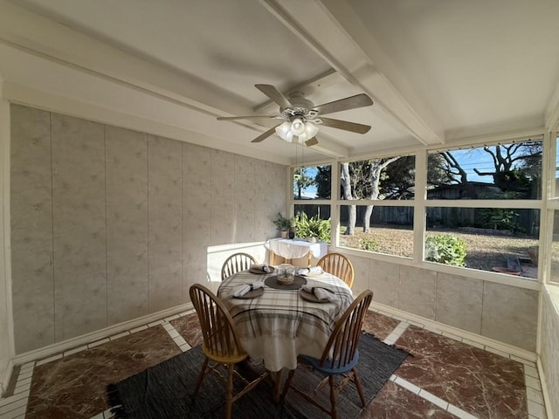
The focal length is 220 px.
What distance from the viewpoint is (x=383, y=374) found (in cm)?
201

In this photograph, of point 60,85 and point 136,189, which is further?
point 136,189

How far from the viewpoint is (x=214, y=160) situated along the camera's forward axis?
11.2ft

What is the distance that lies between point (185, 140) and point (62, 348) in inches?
103

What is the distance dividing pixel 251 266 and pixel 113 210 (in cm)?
167

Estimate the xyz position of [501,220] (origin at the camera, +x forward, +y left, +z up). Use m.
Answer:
(2.50, -2.47, -0.12)

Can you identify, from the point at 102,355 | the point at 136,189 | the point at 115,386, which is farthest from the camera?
the point at 136,189

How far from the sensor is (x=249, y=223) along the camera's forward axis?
3.93 meters

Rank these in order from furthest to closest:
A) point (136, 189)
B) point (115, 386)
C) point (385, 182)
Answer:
point (385, 182) → point (136, 189) → point (115, 386)

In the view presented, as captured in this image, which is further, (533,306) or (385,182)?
(385,182)

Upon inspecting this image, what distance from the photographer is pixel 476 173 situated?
8.69 ft

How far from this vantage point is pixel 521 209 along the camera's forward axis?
2.37 m

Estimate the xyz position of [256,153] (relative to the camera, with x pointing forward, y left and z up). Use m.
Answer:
(3.92, 0.40, 0.98)

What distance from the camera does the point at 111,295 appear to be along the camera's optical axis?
2.52 meters

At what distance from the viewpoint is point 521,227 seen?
2.39 m

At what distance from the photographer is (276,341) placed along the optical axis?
148 cm

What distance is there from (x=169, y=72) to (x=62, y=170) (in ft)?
5.04

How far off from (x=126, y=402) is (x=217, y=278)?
6.16 ft

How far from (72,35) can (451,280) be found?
4090 mm

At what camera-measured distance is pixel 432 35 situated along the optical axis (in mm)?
1265

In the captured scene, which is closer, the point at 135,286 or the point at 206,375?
the point at 206,375

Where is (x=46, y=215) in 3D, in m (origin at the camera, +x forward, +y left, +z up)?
(2.13, 2.22, -0.05)

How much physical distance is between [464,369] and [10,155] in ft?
14.9
